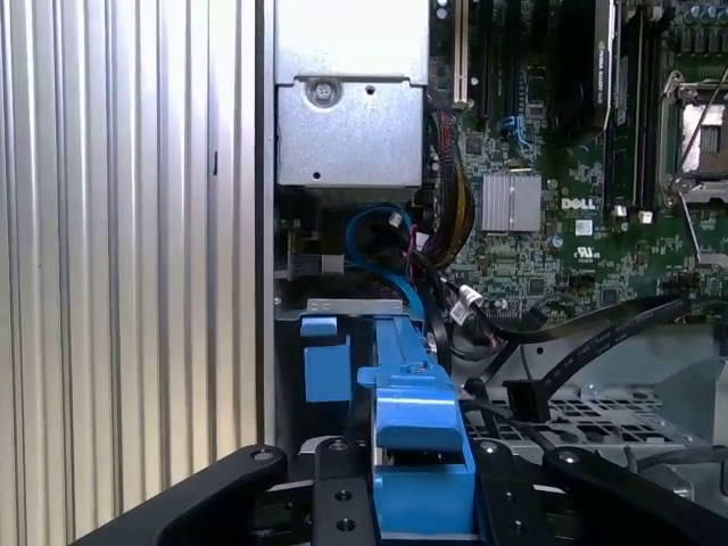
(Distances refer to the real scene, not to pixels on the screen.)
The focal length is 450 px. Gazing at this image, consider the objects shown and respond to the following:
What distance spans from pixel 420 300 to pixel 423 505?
164mm

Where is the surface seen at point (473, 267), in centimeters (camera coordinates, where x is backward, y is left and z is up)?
(-34.3, -8.3, 0.8)

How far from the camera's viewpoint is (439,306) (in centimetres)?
26.4

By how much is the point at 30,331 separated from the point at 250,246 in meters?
0.19

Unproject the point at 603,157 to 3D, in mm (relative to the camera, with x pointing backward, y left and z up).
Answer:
(-339, -181, 91)

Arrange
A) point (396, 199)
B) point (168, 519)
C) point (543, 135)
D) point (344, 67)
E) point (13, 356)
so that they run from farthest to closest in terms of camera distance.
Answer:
point (13, 356)
point (543, 135)
point (396, 199)
point (344, 67)
point (168, 519)

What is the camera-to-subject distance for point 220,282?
1.183 ft

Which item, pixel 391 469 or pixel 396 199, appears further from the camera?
pixel 396 199

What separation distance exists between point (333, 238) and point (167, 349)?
184 mm

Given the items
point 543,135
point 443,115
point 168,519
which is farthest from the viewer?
point 543,135

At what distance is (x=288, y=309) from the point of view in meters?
0.22

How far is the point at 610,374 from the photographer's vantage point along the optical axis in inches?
14.31

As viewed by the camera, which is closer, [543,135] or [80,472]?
[543,135]

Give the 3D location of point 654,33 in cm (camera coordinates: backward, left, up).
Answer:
(-32.5, -21.2, 17.9)

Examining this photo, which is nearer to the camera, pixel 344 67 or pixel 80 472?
pixel 344 67

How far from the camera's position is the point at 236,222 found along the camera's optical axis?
1.176ft

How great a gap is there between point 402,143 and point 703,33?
30.2 centimetres

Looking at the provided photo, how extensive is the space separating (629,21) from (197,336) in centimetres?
40.0

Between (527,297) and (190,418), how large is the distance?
0.29 meters

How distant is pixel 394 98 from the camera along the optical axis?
0.19m

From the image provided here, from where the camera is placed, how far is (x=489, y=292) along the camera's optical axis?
0.34m

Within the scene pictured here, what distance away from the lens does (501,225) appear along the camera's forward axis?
0.34 metres

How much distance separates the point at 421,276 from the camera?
269 mm
